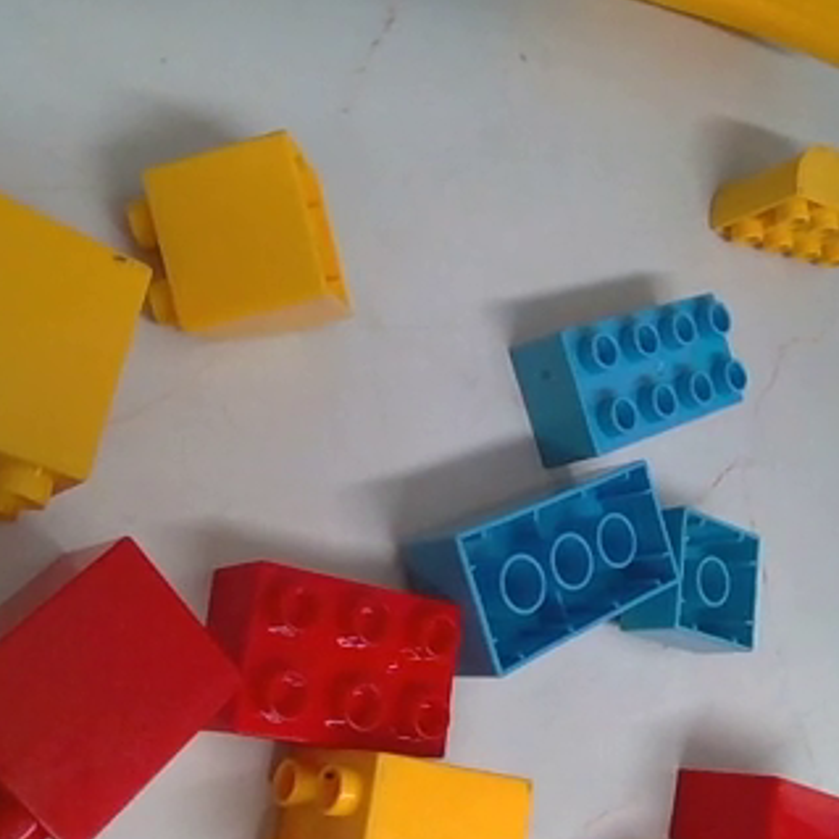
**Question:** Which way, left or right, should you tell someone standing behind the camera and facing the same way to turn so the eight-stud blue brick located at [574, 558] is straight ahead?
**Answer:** Right

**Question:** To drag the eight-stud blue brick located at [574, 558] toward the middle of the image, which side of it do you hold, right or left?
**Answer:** Left

